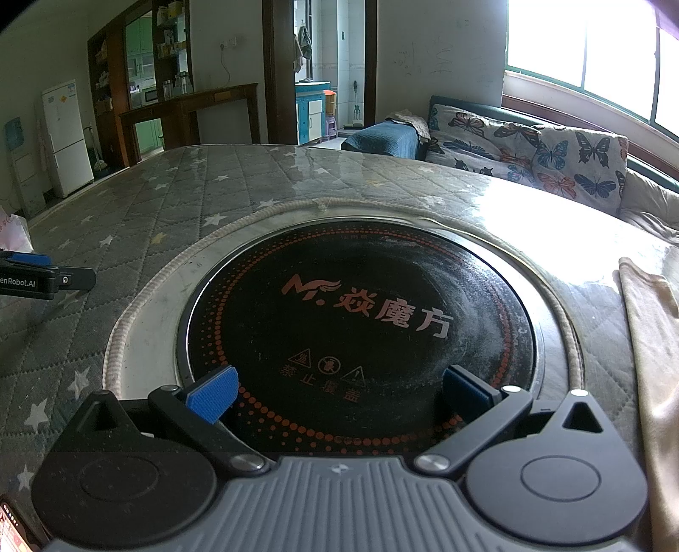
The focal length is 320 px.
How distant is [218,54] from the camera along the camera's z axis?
6.163 ft

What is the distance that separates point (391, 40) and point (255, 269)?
6.530ft

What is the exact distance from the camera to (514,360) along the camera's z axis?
167 millimetres

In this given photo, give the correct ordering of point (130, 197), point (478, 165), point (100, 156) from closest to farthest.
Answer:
point (130, 197) → point (478, 165) → point (100, 156)

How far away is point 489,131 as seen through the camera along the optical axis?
1.329m

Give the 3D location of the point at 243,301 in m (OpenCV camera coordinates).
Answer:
(-0.066, 0.003, 0.207)

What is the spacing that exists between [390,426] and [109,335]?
7.48 inches

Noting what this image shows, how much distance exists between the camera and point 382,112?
5.725ft

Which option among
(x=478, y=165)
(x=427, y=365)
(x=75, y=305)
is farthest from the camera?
(x=478, y=165)

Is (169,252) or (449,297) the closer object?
(449,297)

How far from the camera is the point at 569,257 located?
257mm

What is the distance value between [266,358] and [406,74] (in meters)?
2.006

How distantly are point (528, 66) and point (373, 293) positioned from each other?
8.678 ft

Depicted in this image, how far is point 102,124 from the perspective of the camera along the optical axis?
300.5 centimetres

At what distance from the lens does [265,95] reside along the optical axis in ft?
6.590

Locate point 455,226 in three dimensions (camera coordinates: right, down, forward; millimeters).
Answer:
(114, -70, 291)

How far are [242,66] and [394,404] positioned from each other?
8.771ft

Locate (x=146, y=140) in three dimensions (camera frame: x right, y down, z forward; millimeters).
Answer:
(-2740, -2219, 3447)

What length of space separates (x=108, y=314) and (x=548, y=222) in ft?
1.500

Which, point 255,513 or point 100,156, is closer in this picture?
point 255,513

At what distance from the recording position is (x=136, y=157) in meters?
2.129

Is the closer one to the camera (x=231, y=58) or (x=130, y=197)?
(x=130, y=197)

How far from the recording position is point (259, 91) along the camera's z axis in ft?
6.544
